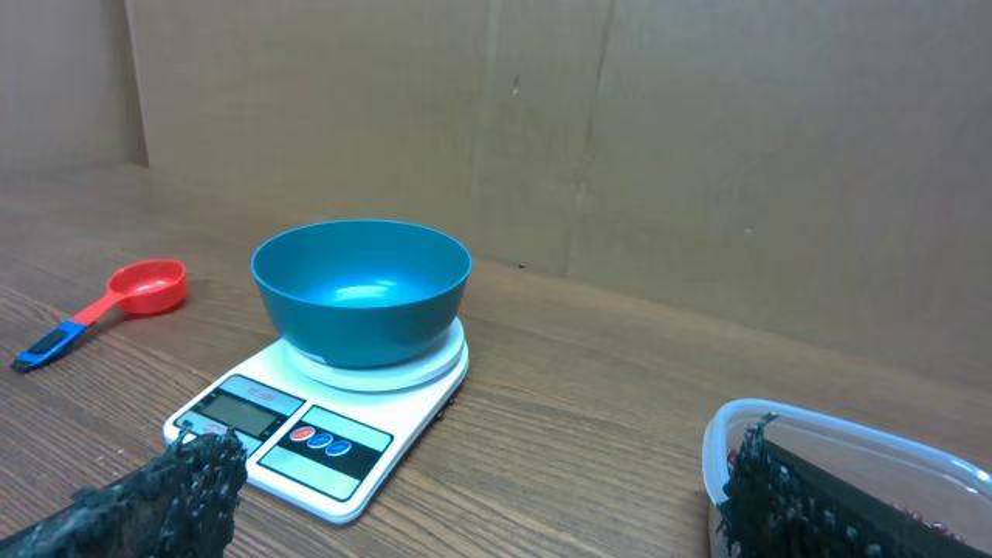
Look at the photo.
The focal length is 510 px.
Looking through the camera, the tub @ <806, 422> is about 31 cm away.
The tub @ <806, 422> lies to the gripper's right.
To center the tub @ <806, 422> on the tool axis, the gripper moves 19 cm right and 14 cm down.
